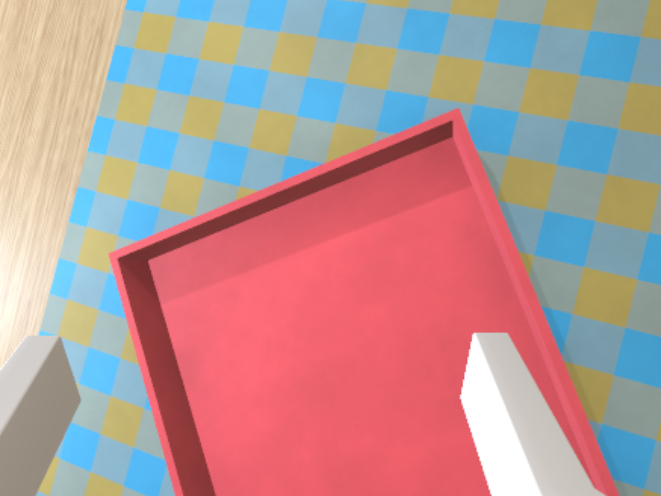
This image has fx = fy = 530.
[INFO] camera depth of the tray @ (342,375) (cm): 35.4
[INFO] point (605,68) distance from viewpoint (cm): 33.3
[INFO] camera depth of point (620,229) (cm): 32.6
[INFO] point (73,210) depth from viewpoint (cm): 41.2
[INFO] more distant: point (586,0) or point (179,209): point (179,209)
